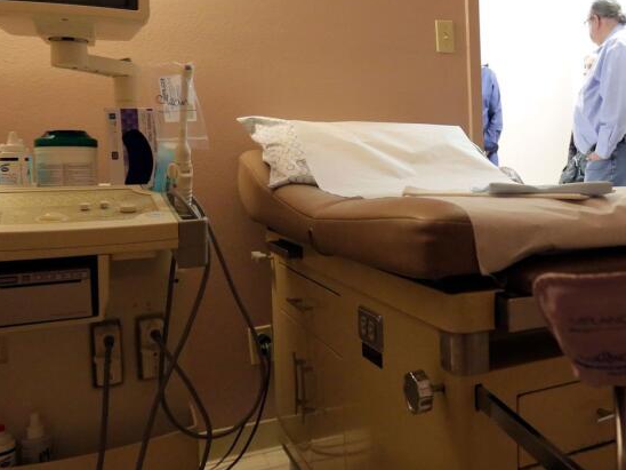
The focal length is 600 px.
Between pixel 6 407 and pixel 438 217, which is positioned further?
pixel 6 407

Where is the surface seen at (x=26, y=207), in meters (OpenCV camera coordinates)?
(-0.44, -0.05, 1.08)

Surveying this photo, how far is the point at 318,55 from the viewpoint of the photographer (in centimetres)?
180

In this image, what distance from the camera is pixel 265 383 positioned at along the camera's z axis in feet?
4.44

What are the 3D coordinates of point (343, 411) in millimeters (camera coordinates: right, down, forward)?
(67, 329, 1177)

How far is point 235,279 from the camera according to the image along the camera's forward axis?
181 cm

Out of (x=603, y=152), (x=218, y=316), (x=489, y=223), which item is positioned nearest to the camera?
(x=489, y=223)

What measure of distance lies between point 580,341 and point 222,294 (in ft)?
4.57

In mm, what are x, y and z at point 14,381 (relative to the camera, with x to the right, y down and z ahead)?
(-510, 254, 1238)

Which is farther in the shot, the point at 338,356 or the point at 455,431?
the point at 338,356

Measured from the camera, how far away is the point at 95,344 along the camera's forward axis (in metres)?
1.24

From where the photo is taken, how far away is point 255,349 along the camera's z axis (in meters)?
1.79

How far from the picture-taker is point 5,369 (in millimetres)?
1234

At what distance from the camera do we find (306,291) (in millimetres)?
1339

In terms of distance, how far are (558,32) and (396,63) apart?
105 inches

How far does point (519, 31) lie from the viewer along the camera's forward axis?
423 centimetres

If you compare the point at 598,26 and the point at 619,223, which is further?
the point at 598,26

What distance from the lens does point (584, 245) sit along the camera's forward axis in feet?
2.52

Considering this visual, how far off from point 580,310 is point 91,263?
80 cm

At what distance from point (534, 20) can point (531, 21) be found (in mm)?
24

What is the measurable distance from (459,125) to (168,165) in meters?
1.08

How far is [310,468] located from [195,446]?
0.93ft

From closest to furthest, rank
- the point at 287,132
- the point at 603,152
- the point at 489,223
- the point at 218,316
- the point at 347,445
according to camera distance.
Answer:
the point at 489,223, the point at 347,445, the point at 287,132, the point at 218,316, the point at 603,152
